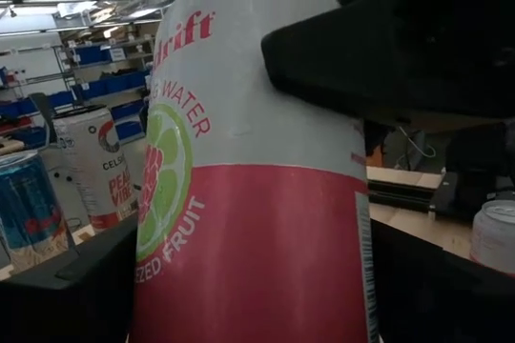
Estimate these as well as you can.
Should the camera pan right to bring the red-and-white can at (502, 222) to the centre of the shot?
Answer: yes
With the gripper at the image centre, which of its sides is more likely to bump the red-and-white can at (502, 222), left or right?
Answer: right
